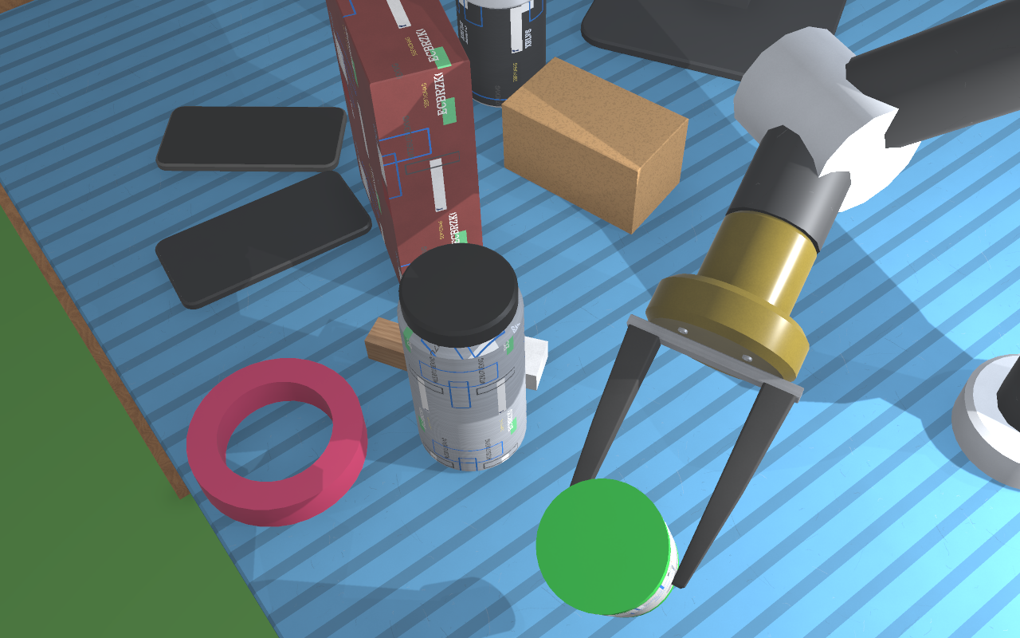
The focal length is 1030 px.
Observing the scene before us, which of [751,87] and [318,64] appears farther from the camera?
[318,64]

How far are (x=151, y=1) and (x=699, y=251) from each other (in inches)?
23.40

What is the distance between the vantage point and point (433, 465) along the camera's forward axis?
0.681m

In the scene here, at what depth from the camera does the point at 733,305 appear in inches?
19.15

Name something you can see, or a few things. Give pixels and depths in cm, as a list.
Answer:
- jar (464, 354): 56.9 cm
- phone (253, 139): 86.4 cm

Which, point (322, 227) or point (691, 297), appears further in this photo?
point (322, 227)

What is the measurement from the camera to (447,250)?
59.1 centimetres

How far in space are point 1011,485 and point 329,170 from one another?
55.6 centimetres

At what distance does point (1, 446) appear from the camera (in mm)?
1783

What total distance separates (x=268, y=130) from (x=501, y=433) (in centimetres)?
37.9

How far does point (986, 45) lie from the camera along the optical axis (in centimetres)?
47.7

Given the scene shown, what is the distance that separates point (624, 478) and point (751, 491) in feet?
0.268

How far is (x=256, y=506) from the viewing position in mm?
640

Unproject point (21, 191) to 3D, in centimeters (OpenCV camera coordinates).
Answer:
(-40.3, -10.5, 84.6)

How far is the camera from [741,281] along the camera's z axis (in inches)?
19.87

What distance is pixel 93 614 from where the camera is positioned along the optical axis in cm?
159.6

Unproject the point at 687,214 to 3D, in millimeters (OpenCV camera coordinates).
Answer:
(140, -83, 811)

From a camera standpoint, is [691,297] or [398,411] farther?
[398,411]
